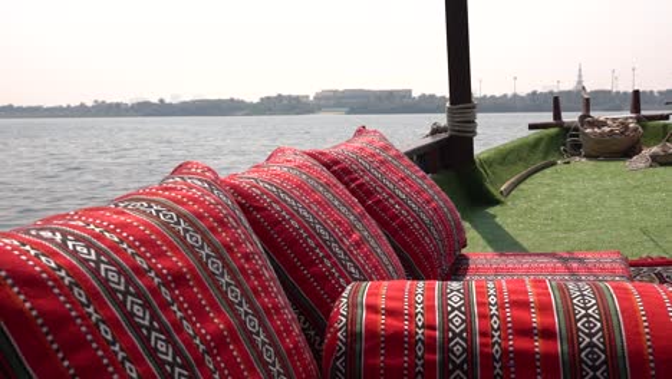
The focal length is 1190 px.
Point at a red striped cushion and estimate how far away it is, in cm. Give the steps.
Location: (312, 234)
Edge pixels: (266, 161), (345, 286)
Size in pixels = sqrt((345 - 266)^2 + (286 - 161)^2) = 148 px
True size: about 44.9 cm
Distance = focal length * true size / size in pixels = 1190 * 44.9 / 148 = 361.0 cm
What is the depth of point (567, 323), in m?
3.283
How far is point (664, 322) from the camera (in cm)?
326.8
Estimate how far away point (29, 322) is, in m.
2.978
